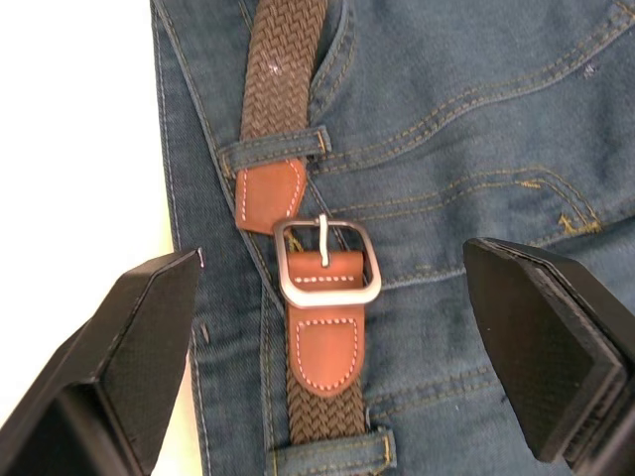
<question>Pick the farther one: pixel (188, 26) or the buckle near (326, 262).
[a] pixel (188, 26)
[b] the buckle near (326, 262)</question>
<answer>[a]</answer>
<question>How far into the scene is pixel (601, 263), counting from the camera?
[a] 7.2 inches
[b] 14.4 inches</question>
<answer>[a]</answer>
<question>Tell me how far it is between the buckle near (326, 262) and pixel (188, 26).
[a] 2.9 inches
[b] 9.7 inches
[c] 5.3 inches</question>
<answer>[c]</answer>
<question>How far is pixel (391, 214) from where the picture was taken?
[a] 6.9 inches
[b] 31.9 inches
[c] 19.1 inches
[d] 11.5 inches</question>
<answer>[a]</answer>
